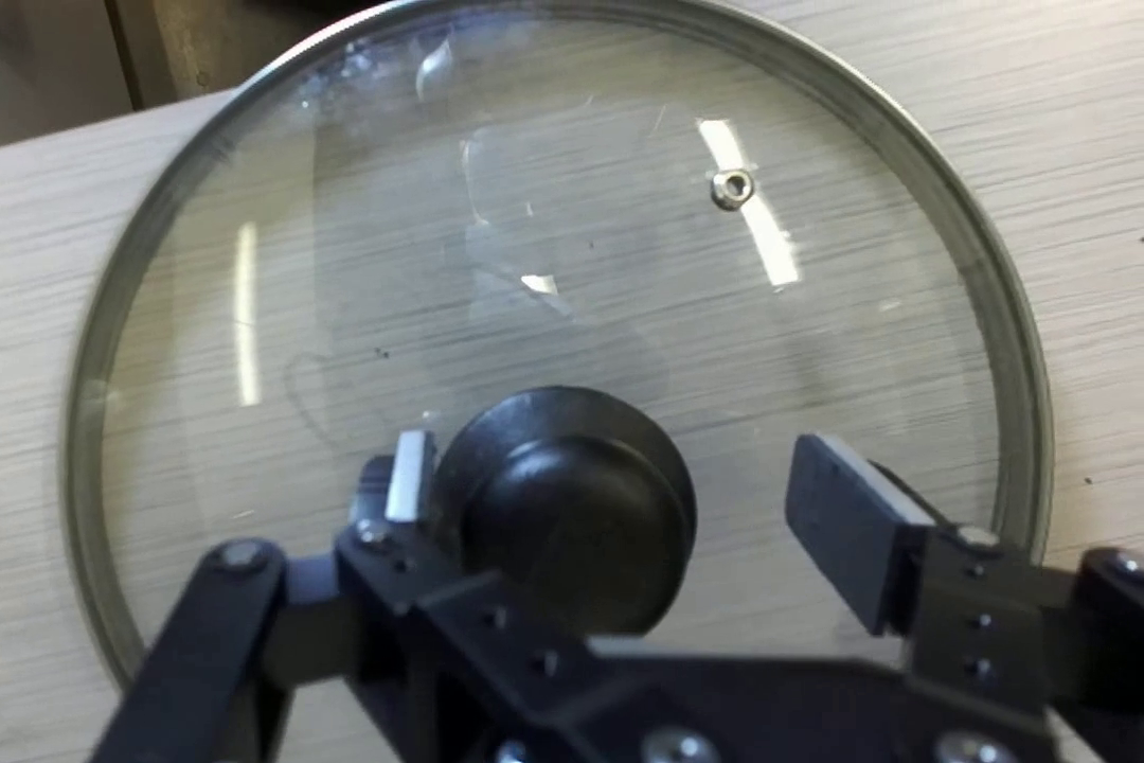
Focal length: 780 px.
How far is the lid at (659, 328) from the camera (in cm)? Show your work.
Actual span ~ 24.6 cm
Opposite edges: (82, 344), (1028, 318)
Span in pixels = sqrt((1028 - 82)**2 + (344 - 318)**2) = 946 px
Depth = focal length * actual span / span in pixels = 780 * 24.6 / 946 = 20.3 cm
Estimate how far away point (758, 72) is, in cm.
20.2
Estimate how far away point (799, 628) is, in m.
0.22
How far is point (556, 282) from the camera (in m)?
0.21
